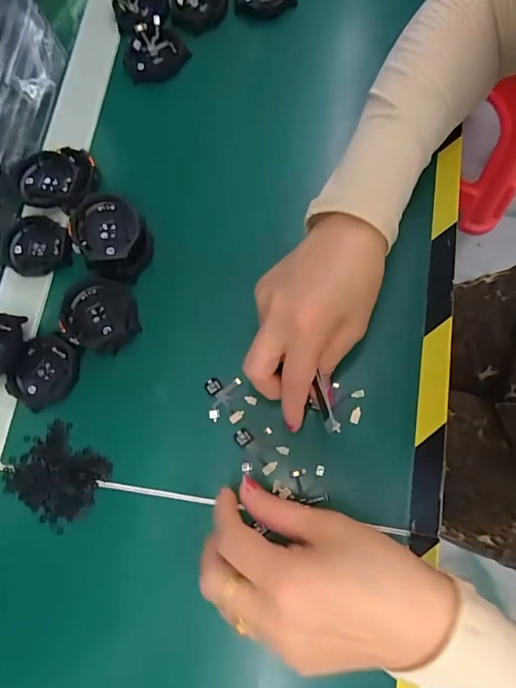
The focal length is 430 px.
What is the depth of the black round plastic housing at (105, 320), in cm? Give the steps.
Edges: (59, 315), (139, 316)
Physical span ≈ 5.8 cm
Span in the image = √((139 − 59)² + (316 − 315)²) = 80 px
Distance from the camera = focal length × physical span / span in the image = 430 × 5.8 / 80 = 31.2 cm
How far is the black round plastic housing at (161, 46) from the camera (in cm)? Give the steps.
Edges: (156, 15), (156, 84)
Physical span ≈ 5.9 cm
Span in the image = 84 − 15 = 69 px
Distance from the camera = focal length × physical span / span in the image = 430 × 5.9 / 69 = 36.8 cm
